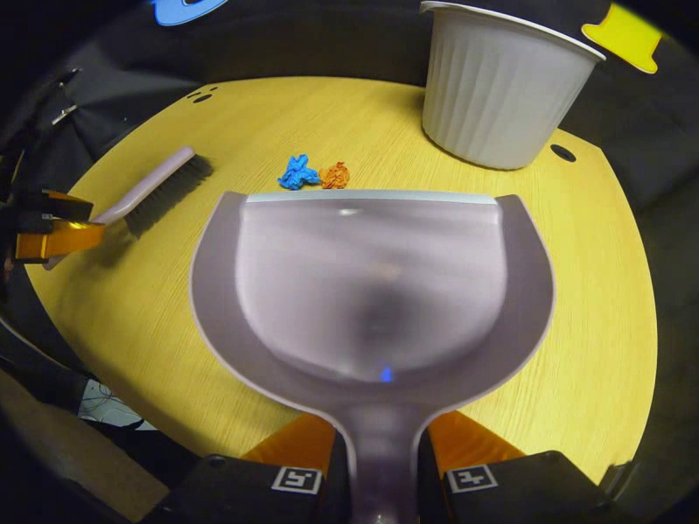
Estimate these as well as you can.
Input: From this vantage point, how far off is the lilac dustpan at (369, 288)?
Output: 17.4 cm
Input: Compute the depth of the spot at (444, 136) in camera coordinates.
Output: 31.1 cm
Input: What's the camera depth reading for the spot at (323, 368)?
Output: 15.6 cm
Input: The spot at (543, 199) or the spot at (609, 368), farther from camera?
Output: The spot at (543, 199)
Input: How much larger is the depth of the spot at (150, 185) than that of the spot at (251, 289)?
Output: 9.6 cm
Input: How far off is the spot at (234, 255) from whoever took this picture?
Output: 18.0 cm
